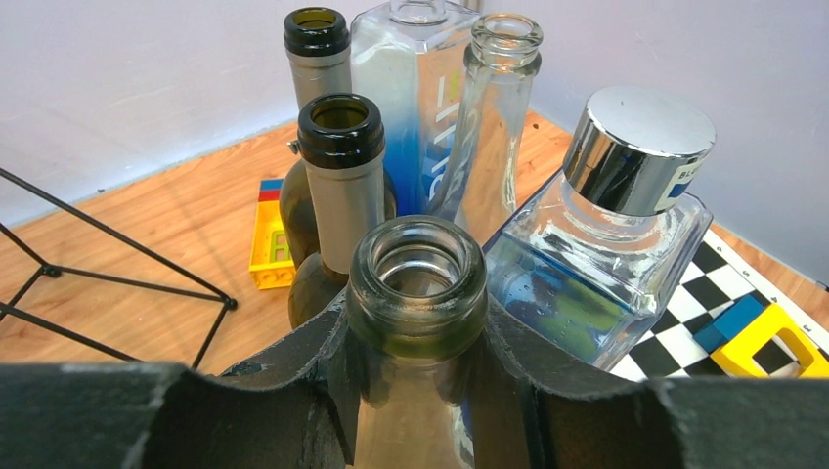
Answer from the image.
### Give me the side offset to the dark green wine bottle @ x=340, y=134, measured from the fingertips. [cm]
2.4 cm left

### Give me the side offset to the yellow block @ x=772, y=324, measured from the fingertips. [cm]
33.2 cm right

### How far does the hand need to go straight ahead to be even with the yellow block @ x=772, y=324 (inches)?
4.1 in

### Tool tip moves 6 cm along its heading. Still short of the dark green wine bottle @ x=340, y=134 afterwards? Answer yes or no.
No

